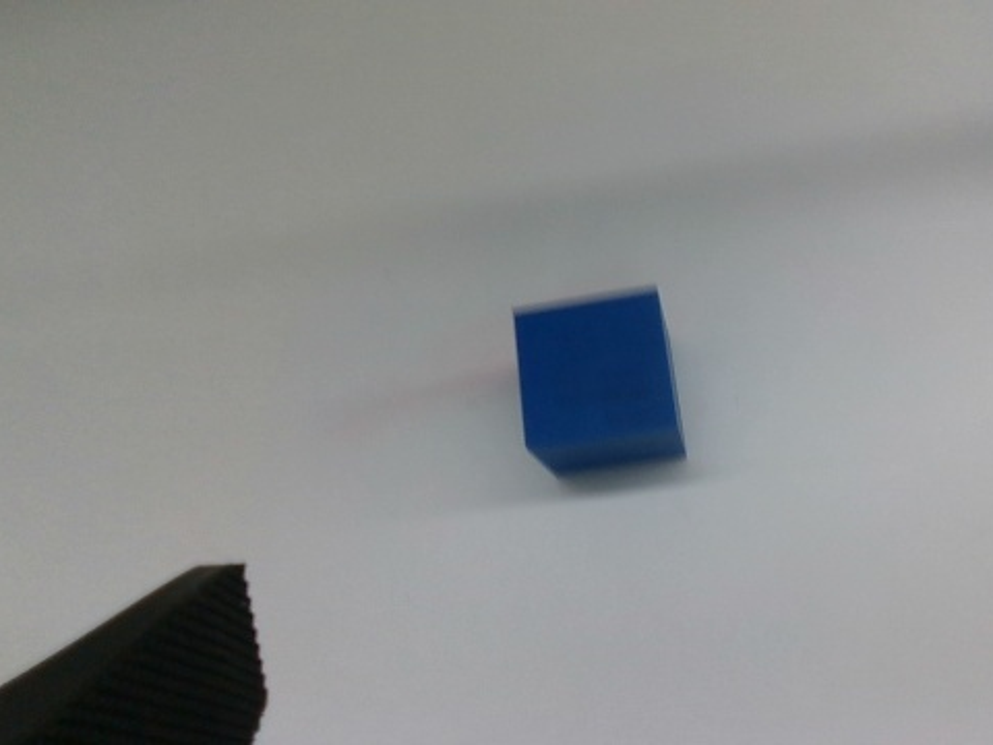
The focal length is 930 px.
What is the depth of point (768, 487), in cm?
33.9
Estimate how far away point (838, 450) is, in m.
0.34
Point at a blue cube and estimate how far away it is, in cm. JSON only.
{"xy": [598, 383], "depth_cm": 30.7}
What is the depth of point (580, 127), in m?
0.40
